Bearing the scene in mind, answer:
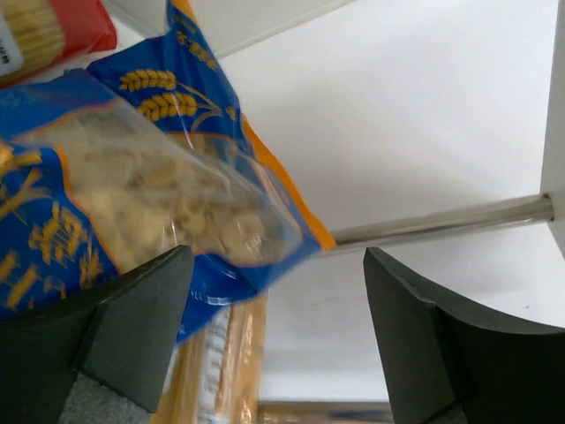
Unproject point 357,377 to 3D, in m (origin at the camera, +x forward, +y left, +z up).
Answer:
(0.388, -0.075, -0.190)

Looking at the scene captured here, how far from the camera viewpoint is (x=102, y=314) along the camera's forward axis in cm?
8.1

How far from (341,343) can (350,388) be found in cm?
5.0

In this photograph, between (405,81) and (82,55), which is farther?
(405,81)

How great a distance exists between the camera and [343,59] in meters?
0.419

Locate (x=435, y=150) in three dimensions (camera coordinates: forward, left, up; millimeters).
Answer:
(371, -156, 63)

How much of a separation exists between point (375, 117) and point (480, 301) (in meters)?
0.225

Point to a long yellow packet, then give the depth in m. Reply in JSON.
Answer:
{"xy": [234, 362], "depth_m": 0.243}

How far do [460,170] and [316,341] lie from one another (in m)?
0.251

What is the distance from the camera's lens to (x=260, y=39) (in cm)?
46.0

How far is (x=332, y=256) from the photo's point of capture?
40.8 centimetres

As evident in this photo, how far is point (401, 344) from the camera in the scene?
0.331 ft

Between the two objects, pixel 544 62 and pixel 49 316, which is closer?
pixel 49 316

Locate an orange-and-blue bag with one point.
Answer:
(132, 203)

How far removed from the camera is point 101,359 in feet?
0.263

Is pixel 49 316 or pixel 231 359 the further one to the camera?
pixel 231 359

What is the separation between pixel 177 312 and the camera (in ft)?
0.434

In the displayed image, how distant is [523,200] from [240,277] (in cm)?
25.1

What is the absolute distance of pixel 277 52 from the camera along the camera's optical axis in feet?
1.494
